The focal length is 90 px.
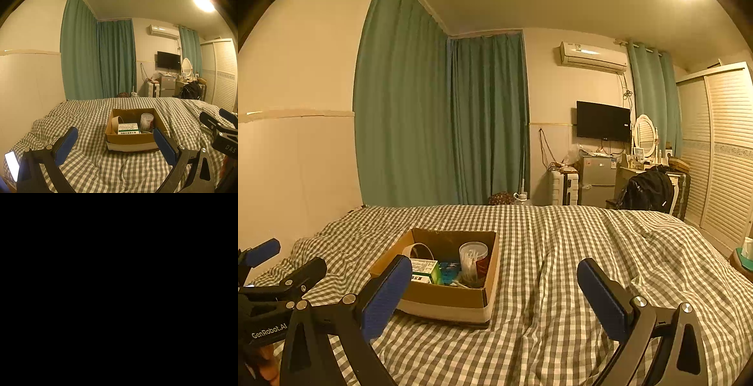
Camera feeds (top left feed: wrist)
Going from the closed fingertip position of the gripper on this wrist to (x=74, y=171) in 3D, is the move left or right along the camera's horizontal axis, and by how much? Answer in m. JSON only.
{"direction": "left", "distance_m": 0.116}

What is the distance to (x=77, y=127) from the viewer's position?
18.33 inches

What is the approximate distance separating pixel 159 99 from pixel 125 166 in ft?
2.011

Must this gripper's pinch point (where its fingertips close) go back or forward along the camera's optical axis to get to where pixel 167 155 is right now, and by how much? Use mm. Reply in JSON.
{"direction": "back", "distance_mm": 62}

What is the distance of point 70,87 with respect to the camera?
998 mm

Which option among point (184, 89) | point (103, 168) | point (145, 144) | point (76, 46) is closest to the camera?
point (103, 168)

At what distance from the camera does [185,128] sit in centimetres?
36.8

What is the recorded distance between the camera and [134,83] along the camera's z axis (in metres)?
2.379

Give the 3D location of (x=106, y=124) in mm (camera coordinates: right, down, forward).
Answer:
(-51, 126, 486)

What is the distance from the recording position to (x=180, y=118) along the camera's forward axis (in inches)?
17.41

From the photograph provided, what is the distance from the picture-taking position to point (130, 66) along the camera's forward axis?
2269 mm

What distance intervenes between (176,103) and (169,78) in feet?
4.999

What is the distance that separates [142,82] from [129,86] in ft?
1.230

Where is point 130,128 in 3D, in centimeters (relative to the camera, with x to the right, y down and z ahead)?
(5.7, 10.0, 32.6)

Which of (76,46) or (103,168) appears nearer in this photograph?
(103,168)

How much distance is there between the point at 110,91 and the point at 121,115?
83.36 inches

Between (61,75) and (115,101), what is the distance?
0.580 metres

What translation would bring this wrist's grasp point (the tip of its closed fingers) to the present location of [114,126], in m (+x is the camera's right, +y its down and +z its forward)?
(-0.005, 0.074, 0.254)

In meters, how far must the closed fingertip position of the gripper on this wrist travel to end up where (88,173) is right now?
0.208

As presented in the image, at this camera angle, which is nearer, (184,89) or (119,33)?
(184,89)

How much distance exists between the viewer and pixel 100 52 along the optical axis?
2.131m

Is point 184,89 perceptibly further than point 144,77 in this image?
No

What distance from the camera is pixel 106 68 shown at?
91.47 inches

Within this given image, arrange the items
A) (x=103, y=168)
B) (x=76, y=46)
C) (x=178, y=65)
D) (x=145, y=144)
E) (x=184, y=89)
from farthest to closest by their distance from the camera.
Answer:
(x=178, y=65), (x=184, y=89), (x=76, y=46), (x=145, y=144), (x=103, y=168)

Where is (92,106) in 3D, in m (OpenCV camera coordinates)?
(-0.182, 0.042, 0.715)

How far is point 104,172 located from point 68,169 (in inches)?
4.51

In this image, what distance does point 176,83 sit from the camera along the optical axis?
1.939 m
